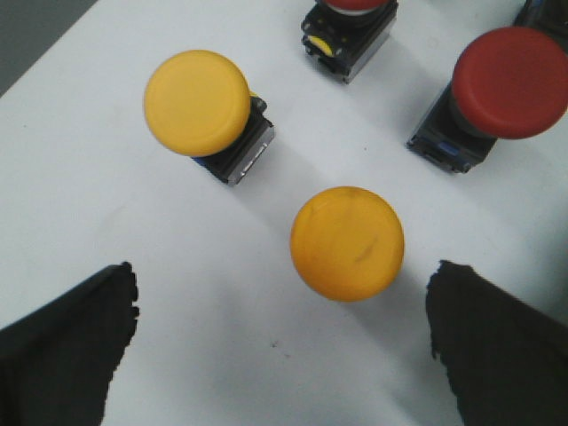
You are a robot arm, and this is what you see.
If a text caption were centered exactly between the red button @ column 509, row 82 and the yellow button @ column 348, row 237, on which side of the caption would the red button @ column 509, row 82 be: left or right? right
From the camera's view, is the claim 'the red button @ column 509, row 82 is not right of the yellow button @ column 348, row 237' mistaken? yes
